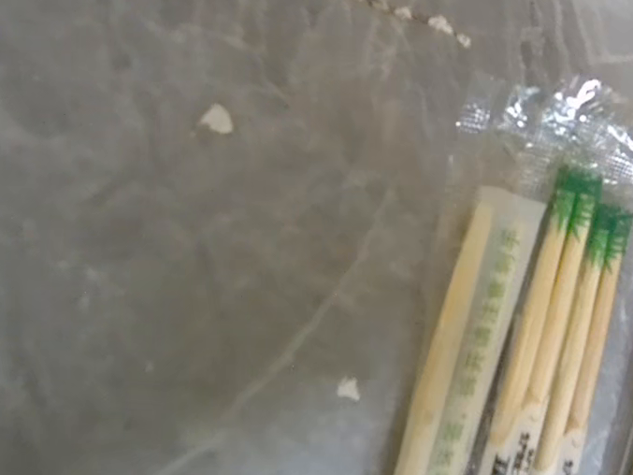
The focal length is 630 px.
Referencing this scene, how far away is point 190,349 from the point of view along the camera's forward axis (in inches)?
4.35

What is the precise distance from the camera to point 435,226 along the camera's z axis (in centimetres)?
11.7

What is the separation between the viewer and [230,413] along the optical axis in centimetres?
11.3

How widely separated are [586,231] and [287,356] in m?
0.063

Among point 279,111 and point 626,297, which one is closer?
point 279,111

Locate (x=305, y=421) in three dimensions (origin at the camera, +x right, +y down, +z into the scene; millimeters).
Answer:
(0, 29, 116)

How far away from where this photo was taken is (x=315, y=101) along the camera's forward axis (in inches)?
4.29

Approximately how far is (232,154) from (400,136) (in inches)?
1.12

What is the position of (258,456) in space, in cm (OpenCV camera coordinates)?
(-0.8, 3.4, 11.6)

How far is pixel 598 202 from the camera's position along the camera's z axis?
0.122 m

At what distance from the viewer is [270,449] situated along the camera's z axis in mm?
116

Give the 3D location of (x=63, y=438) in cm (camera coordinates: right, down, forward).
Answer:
(-3.5, 2.7, 10.9)

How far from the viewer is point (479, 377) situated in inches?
4.85

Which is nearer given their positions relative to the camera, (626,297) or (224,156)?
(224,156)

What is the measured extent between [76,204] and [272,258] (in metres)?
0.029

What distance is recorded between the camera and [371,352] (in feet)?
0.385

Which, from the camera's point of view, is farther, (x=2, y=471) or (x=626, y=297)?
(x=626, y=297)

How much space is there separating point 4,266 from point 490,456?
0.088 m

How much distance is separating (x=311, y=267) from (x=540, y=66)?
5.8 cm

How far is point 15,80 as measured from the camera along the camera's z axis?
0.330 ft
